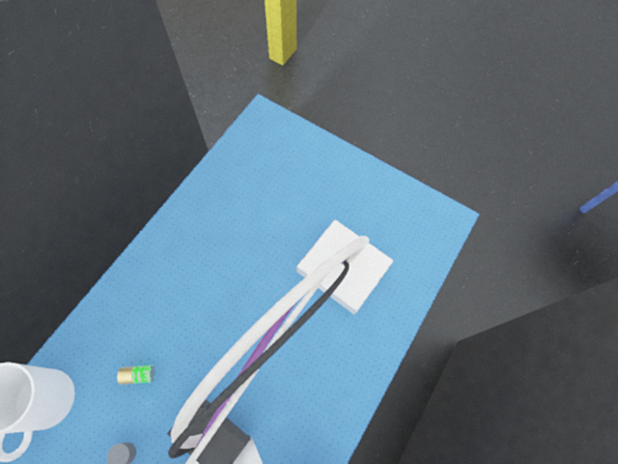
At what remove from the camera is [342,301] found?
0.720 meters

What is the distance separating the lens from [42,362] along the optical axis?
700mm

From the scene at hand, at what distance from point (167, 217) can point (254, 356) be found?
1.435 feet

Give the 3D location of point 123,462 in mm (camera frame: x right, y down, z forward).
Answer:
(-270, 335, 623)

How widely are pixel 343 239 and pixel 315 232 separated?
0.066 m

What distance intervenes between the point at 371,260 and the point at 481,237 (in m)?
1.096

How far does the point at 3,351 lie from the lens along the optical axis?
3.331 feet

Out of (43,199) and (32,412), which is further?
(43,199)

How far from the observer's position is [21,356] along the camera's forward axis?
1.086m

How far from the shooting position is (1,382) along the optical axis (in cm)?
63.0

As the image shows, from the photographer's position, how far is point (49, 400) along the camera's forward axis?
2.016 ft

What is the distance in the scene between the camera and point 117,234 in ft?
3.852

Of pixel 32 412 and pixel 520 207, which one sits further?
pixel 520 207

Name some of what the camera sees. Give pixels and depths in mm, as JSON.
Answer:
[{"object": "cylinder", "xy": [122, 453], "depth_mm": 627}, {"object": "battery", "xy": [136, 374], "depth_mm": 672}]

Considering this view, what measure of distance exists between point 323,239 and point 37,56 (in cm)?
56.5

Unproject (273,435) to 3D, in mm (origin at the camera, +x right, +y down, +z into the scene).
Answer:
(-55, 317, 668)

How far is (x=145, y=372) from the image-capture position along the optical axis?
2.210 ft

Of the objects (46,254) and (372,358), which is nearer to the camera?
(372,358)
